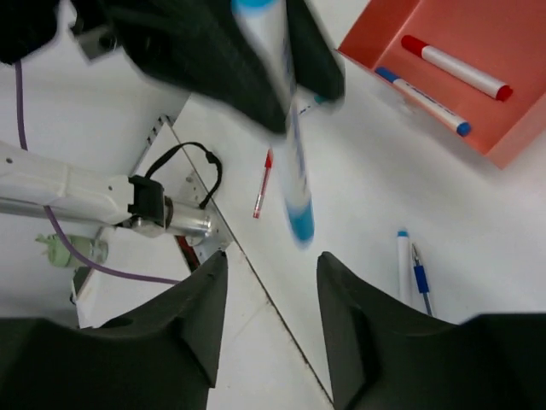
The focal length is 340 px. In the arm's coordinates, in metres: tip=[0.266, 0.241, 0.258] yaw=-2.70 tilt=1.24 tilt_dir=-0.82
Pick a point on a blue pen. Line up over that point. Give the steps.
Blue pen: at (420, 280)
Spot straight below the gripper: (449, 280)
Offset right in the picture ~ -0.027 m
Offset up in the picture ~ 0.001 m
Picture right, in the arm's axes = (cos(yaw), sin(yaw)) = (cos(-2.70), sin(-2.70)) = (-0.904, -0.427)
Picture up, in the arm's axes = (-sin(yaw), cos(yaw)) = (0.427, -0.904)
Move = offset right * picture right + offset up * picture up = -0.027 * (-0.904, -0.427) + 0.001 * (0.427, -0.904) = (0.025, 0.011) m
Goal = tip + move = (0.266, 0.241) + (0.025, 0.011) = (0.291, 0.252) m
Distance to move = sqrt(0.025**2 + 0.011**2) = 0.027 m
Lined up to begin with (within 0.02 m)? 0.027 >= 0.02, so no
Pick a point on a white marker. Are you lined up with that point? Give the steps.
White marker: at (403, 265)
Spot straight below the gripper: (449, 280)
Offset right in the picture ~ -0.044 m
Offset up in the picture ~ 0.019 m
Picture right, in the arm's axes = (cos(yaw), sin(yaw)) = (cos(-2.70), sin(-2.70)) = (-0.904, -0.427)
Picture up, in the arm's axes = (-sin(yaw), cos(yaw)) = (0.427, -0.904)
Move = offset right * picture right + offset up * picture up = -0.044 * (-0.904, -0.427) + 0.019 * (0.427, -0.904) = (0.048, 0.002) m
Goal = tip + move = (0.266, 0.241) + (0.048, 0.002) = (0.314, 0.243) m
Distance to move = sqrt(0.048**2 + 0.002**2) = 0.048 m
Lined up (within 0.02 m)? 0.048 >= 0.02, so no
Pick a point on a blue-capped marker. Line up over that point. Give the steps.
Blue-capped marker: at (422, 101)
Spot straight below the gripper: (449, 280)
Offset right in the picture ~ 0.022 m, after correcting for the viewing angle (in raw pixels, the point is left of the landing spot)
Offset up in the picture ~ 0.160 m
Picture right, in the arm's axes = (cos(yaw), sin(yaw)) = (cos(-2.70), sin(-2.70)) = (-0.904, -0.427)
Picture up, in the arm's axes = (-sin(yaw), cos(yaw)) = (0.427, -0.904)
Move = offset right * picture right + offset up * picture up = 0.022 * (-0.904, -0.427) + 0.160 * (0.427, -0.904) = (0.048, -0.154) m
Goal = tip + move = (0.266, 0.241) + (0.048, -0.154) = (0.314, 0.087) m
Distance to move = sqrt(0.048**2 + (-0.154)**2) = 0.161 m
Lined up to begin with (within 0.02 m)? 0.161 >= 0.02, so no
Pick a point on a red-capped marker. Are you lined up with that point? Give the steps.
Red-capped marker: at (455, 69)
Spot straight below the gripper: (449, 280)
Offset right in the picture ~ 0.053 m
Offset up in the picture ~ 0.180 m
Picture right, in the arm's axes = (cos(yaw), sin(yaw)) = (cos(-2.70), sin(-2.70)) = (-0.904, -0.427)
Picture up, in the arm's axes = (-sin(yaw), cos(yaw)) = (0.427, -0.904)
Move = offset right * picture right + offset up * picture up = 0.053 * (-0.904, -0.427) + 0.180 * (0.427, -0.904) = (0.029, -0.185) m
Goal = tip + move = (0.266, 0.241) + (0.029, -0.185) = (0.295, 0.056) m
Distance to move = sqrt(0.029**2 + (-0.185)**2) = 0.187 m
Lined up (within 0.02 m)? 0.187 >= 0.02, so no
